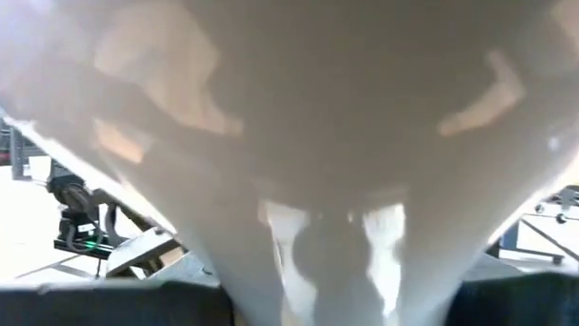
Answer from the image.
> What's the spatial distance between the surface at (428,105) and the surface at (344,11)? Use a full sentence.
The distance separating the surface at (428,105) and the surface at (344,11) is roughly 0.7 in.
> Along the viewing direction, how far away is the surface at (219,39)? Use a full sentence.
Judging by eye, the surface at (219,39) is 1.7 in from the camera.
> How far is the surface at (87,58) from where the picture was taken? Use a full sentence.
The scene depth at the surface at (87,58) is 1.9 in.
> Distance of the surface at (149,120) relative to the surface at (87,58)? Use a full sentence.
distance from the surface at (87,58) to the surface at (149,120) is roughly 0.5 in
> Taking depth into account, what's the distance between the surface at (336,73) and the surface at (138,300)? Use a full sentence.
The distance of the surface at (336,73) from the surface at (138,300) is about 1.5 in.
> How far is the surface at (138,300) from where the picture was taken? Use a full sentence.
The distance between the camera and the surface at (138,300) comes out to 1.4 in.
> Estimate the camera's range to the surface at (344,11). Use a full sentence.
The depth of the surface at (344,11) is 1.6 in.
